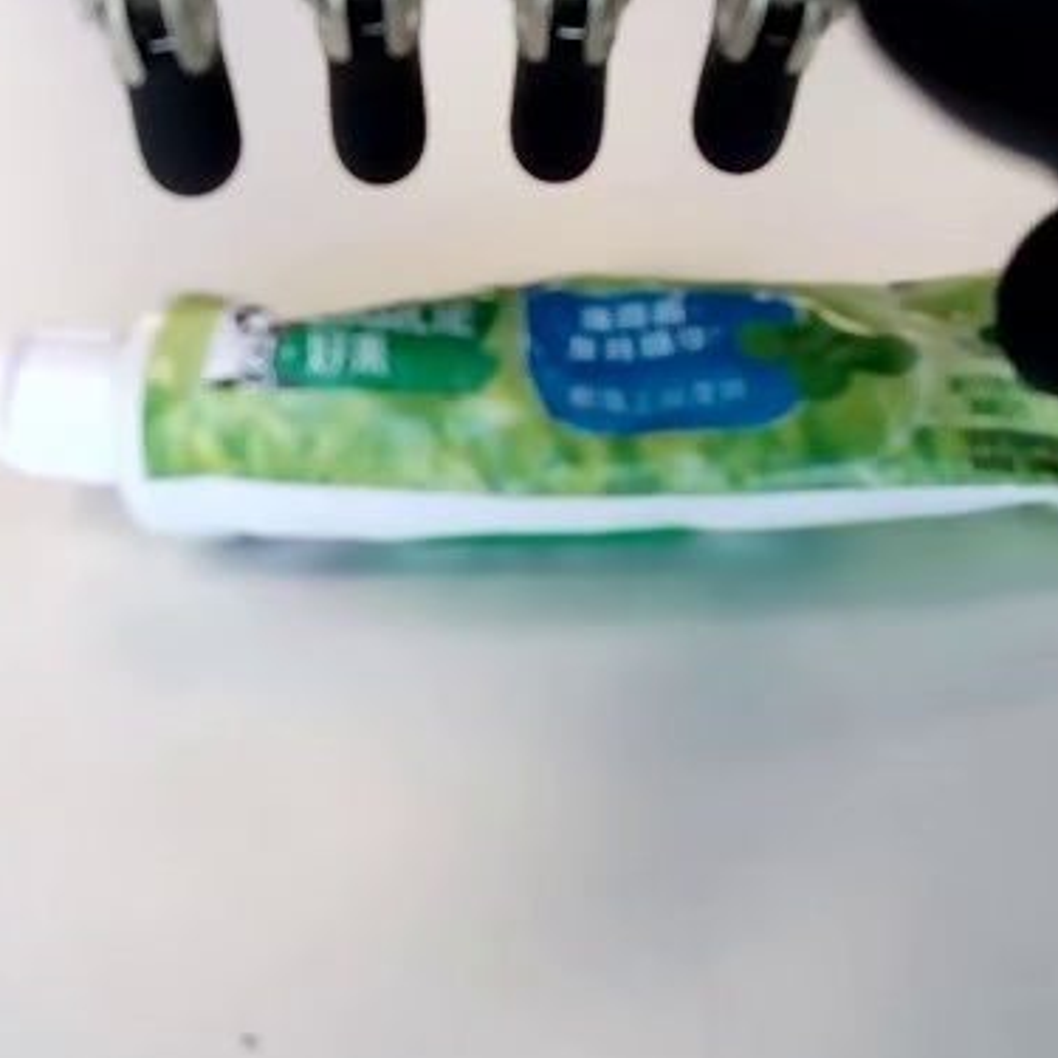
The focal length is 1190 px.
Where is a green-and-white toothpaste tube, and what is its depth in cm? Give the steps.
Pixel: (576, 404)
Edge pixels: (689, 530), (691, 287)
Apparent size = √((691 − 689)² + (530 − 287)²) = 243 px
Physical size ≈ 2.5 cm
Distance = focal length × physical size ÷ apparent size = 1190 × 2.5 ÷ 243 = 12.2 cm
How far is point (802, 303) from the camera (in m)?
0.12
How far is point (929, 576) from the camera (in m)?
0.12
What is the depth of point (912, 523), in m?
0.12
